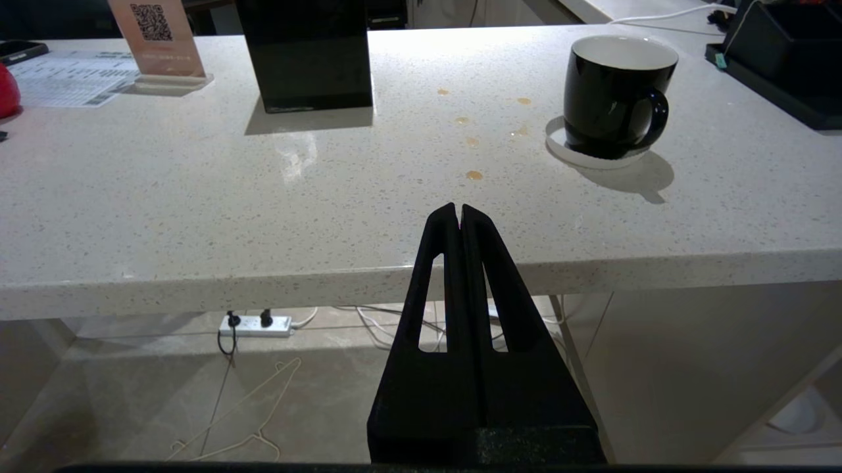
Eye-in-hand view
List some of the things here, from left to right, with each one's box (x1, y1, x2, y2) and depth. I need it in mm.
1. white paper sheet: [9, 51, 139, 108], 626 mm
2. white power strip: [219, 315, 294, 338], 1340 mm
3. black rectangular box: [236, 0, 372, 113], 482 mm
4. white coaster: [545, 116, 648, 169], 460 mm
5. black mug: [564, 35, 678, 160], 378 mm
6. black tray: [705, 44, 842, 130], 458 mm

